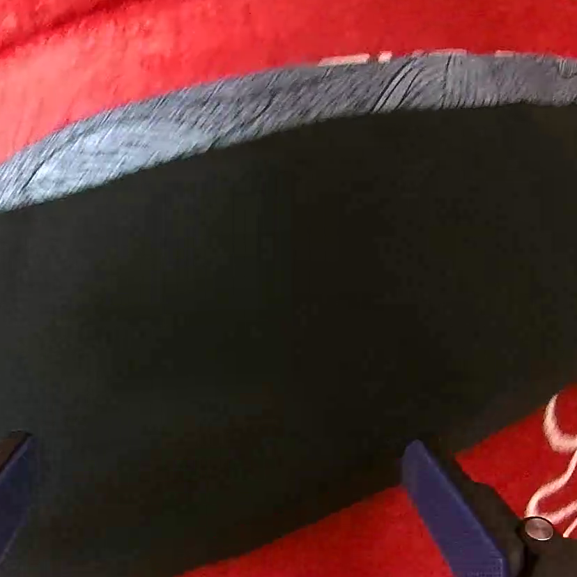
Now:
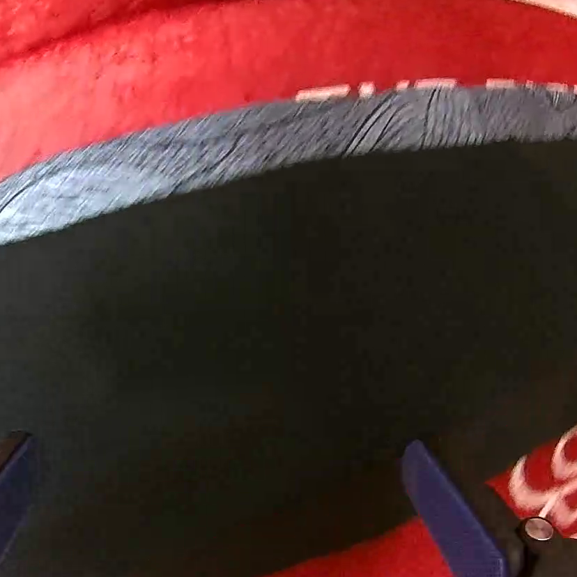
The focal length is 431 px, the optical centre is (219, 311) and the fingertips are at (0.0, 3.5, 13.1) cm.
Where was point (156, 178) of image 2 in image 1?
[195, 133]
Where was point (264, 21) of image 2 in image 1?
out of view
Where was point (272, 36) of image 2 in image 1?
[293, 10]
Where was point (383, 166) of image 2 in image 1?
[408, 123]
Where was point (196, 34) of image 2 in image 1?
[219, 9]
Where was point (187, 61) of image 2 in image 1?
[212, 33]
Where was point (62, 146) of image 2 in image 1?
[94, 111]
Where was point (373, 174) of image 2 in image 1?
[399, 130]
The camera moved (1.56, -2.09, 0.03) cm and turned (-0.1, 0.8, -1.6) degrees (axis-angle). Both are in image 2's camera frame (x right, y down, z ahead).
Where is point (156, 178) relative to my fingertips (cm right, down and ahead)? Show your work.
Match in image 1: (195, 133)
Lens distortion: too large to triangulate
Depth ≈ 17.7 cm
Right of the camera ≈ -2.7 cm
Down from the camera ≈ -5.7 cm
Offset = (right, down, depth) − fingertips = (-2.7, -5.7, 17.7) − (0.0, 3.5, 13.1) = (-2.7, -9.2, 4.6) cm
Between the fingers? no
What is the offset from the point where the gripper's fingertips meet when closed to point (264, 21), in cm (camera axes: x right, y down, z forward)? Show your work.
Match in image 1: out of view, so can't triangulate
Depth ≈ 20.5 cm
Right of the camera ≈ 2.6 cm
Down from the camera ≈ -16.6 cm
Offset = (right, down, depth) − fingertips = (2.6, -16.6, 20.5) − (0.0, 3.5, 13.1) = (2.6, -20.1, 7.4) cm
Between the fingers? no
